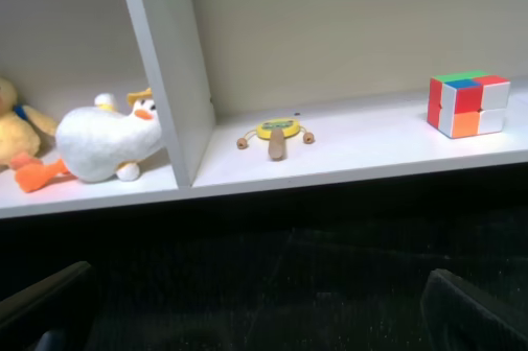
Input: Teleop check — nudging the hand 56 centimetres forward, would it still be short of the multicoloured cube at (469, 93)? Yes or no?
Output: no
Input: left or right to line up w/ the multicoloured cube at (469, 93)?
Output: Should be right.
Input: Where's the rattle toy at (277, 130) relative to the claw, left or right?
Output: right
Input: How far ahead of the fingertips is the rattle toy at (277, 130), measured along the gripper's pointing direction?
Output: About 0.280 metres.
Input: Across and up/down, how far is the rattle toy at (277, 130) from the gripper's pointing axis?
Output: The gripper should go 0.013 metres right and 0.071 metres down.
